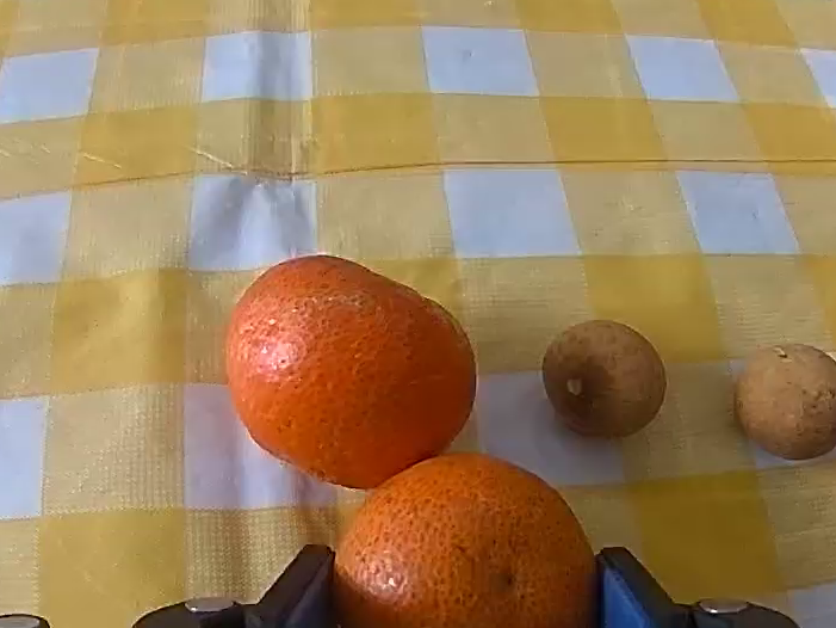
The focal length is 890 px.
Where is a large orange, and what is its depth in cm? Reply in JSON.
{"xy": [466, 565], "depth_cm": 13.2}
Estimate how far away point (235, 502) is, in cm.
17.7
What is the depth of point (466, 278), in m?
0.210
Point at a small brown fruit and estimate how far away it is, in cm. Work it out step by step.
Pixel: (605, 382)
Edge pixels: (543, 379), (666, 379)
Apparent size = 666 - 543 = 123 px
True size ~ 2.6 cm
Distance = focal length * true size / apparent size = 890 * 2.6 / 123 = 18.8 cm
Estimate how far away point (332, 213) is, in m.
0.214
